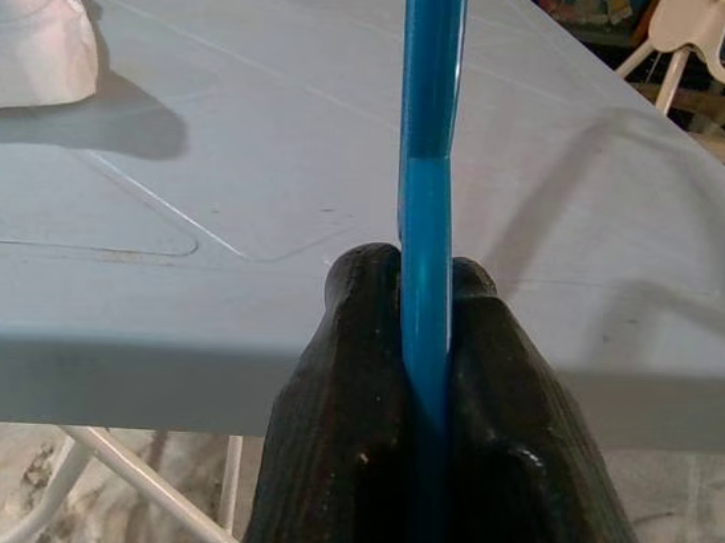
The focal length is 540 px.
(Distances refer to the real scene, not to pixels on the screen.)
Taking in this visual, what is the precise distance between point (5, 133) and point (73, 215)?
0.060 m

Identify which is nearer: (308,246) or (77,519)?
(308,246)

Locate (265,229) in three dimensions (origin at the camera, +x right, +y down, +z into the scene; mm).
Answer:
(-32, -14, 178)

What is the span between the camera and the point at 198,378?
14.0 centimetres

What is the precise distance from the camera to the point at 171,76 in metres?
0.255

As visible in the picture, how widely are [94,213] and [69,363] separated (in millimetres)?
55

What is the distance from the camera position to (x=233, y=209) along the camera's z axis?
0.183 meters

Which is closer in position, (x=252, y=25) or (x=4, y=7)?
(x=4, y=7)

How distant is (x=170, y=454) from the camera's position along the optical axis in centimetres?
87.2

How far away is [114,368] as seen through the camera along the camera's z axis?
0.446 ft

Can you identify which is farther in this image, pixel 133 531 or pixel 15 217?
pixel 133 531

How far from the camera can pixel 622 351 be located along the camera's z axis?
0.160 metres

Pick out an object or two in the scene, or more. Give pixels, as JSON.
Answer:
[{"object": "blue hanger bar", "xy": [435, 107]}]

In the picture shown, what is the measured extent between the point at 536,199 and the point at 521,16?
0.314 meters

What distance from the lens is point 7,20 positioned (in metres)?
0.175

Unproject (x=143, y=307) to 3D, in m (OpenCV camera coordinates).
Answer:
(-0.058, 0.010, 0.141)

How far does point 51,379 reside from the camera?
13.6 cm

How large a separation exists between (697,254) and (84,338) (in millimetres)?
213
